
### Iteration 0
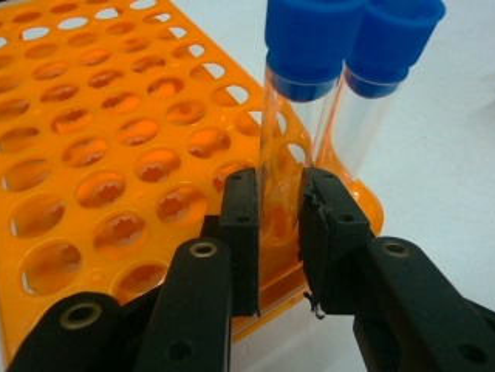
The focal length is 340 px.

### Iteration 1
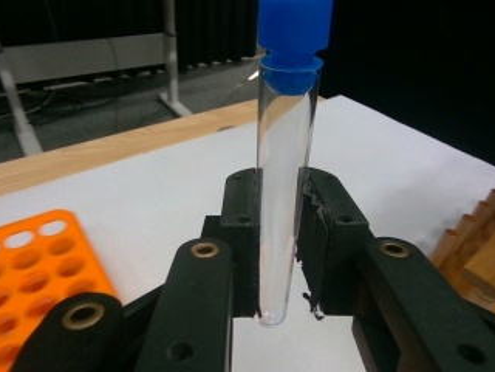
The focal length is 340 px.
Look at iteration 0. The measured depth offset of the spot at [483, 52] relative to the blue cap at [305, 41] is 217 millimetres.
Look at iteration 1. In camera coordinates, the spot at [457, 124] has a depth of 949 millimetres.
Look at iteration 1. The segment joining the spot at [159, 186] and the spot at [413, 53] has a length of 963 millimetres.
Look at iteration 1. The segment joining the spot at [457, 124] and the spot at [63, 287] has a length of 1052 millimetres.
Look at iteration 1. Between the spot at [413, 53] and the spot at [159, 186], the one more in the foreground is the spot at [159, 186].
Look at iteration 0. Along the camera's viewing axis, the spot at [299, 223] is 93 millimetres out.
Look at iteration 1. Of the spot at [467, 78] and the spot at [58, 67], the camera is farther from the spot at [58, 67].
